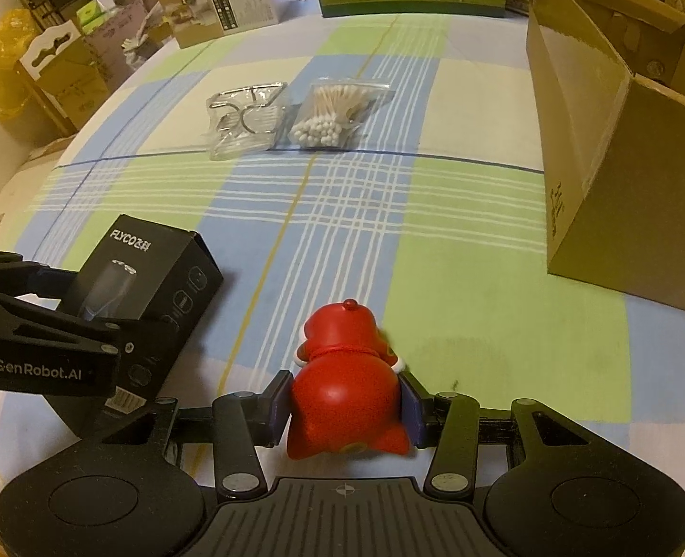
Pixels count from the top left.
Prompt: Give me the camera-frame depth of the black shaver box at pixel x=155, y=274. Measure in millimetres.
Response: Around 170 millimetres

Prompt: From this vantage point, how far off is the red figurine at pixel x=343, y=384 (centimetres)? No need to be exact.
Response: Around 11 centimetres

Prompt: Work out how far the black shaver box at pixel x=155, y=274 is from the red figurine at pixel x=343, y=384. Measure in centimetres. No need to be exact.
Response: Around 12 centimetres

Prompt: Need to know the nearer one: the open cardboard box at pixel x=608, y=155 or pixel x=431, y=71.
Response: The open cardboard box at pixel x=608, y=155

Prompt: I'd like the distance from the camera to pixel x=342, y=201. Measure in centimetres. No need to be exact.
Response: Around 24 centimetres

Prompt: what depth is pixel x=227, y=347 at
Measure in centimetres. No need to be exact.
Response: Around 19 centimetres

